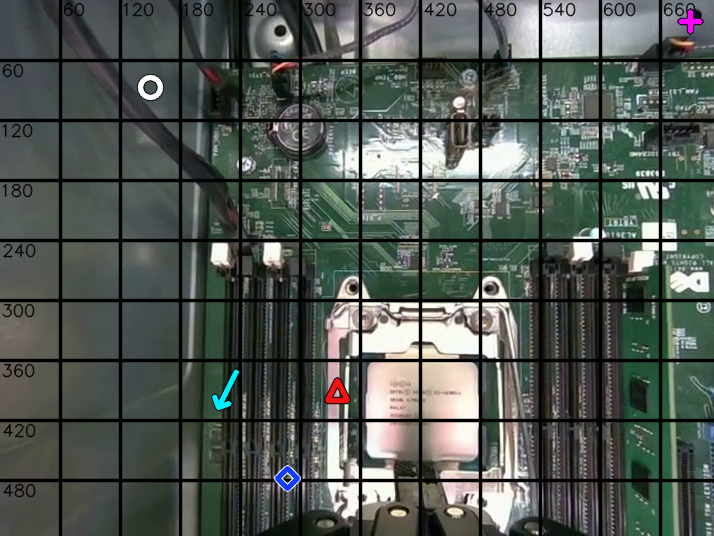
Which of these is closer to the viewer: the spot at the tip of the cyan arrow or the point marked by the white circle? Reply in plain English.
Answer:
Comparing the spot at the tip of the cyan arrow with the point marked by the white circle, the nearer to the camera is the point marked by the white circle.
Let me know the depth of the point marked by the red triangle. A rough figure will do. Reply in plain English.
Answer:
The z-distance from the camera to the point marked by the red triangle is 0.18 m.
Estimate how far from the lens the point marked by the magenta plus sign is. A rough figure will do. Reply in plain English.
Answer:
Measured from the camera, the point marked by the magenta plus sign is 0.19 m away.
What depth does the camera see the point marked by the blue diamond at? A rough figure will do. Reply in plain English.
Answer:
The depth of the point marked by the blue diamond is 0.18 m.
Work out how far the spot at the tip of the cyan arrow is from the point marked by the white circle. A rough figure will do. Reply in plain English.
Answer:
Going straight from the spot at the tip of the cyan arrow to the point marked by the white circle covers 0.12 m.
